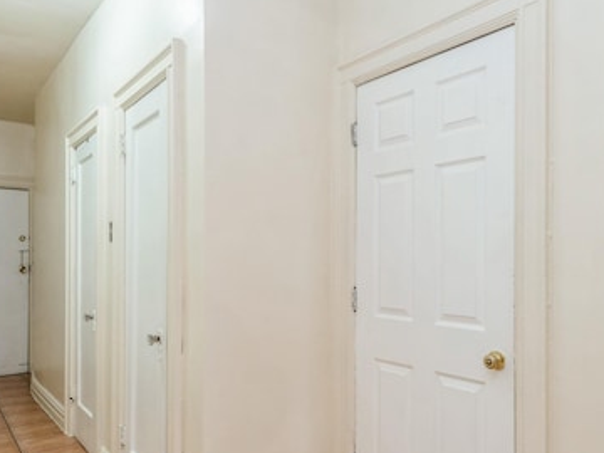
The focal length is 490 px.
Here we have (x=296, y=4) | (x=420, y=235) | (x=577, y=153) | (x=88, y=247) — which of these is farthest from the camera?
(x=88, y=247)

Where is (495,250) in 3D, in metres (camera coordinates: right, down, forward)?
(0.65, 0.08, 1.60)

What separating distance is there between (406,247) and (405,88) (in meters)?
0.63

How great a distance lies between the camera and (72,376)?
325cm

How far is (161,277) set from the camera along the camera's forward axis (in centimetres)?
217

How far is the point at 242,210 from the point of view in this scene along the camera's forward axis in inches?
78.0

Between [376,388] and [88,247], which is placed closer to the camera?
[376,388]

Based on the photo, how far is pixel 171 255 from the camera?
2.04 meters

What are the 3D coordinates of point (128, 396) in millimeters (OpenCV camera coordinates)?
(-881, 874, 2462)

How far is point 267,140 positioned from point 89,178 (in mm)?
1612

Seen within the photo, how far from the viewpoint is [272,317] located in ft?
6.64

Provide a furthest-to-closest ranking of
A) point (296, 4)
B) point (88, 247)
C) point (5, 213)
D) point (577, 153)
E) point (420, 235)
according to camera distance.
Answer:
point (5, 213)
point (88, 247)
point (296, 4)
point (420, 235)
point (577, 153)

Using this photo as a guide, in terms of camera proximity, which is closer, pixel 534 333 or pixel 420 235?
pixel 534 333

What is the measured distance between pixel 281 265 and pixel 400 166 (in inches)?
25.1

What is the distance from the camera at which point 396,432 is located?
74.9 inches

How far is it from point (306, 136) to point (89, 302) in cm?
183

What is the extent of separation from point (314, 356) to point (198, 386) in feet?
1.75

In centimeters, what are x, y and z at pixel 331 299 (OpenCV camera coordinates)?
(14, 34, 220)

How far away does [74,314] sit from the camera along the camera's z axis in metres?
3.28

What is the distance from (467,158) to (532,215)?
1.10 feet

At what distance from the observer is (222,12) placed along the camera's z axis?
200 cm

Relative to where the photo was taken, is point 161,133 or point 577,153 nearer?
point 577,153

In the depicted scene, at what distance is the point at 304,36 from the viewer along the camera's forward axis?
7.28 ft
